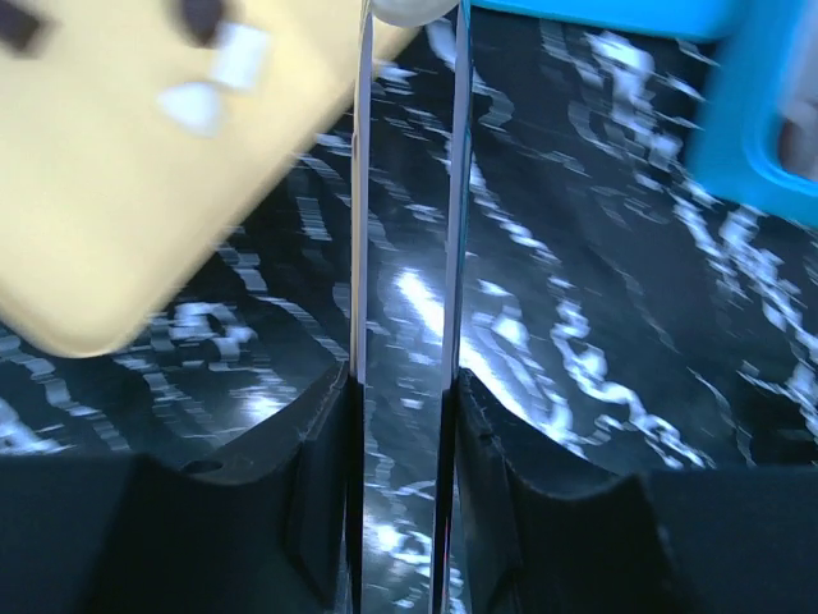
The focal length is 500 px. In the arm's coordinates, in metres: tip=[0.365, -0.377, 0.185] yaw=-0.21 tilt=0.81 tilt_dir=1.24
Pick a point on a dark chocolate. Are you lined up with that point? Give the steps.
Dark chocolate: pixel (30, 26)
Where the gripper would land, going straight down: (372, 324)
Error right in the image ≈ -0.189 m
Error up in the image ≈ 0.163 m
Image right, in the arm's axes = (cos(yaw), sin(yaw)) = (cos(-0.21), sin(-0.21)) = (0.978, -0.208)
Image up, in the arm's axes = (-sin(yaw), cos(yaw)) = (0.208, 0.978)
Move = error right · image right + error up · image up = -0.189 · (0.978, -0.208) + 0.163 · (0.208, 0.978) = (-0.151, 0.199) m
Goal = tip + move = (0.365, -0.377) + (-0.151, 0.199) = (0.214, -0.178) m
Distance to move = √((-0.151)² + 0.199²) = 0.250 m
Lined up (within 0.02 m)? 0.250 ≥ 0.02, so no
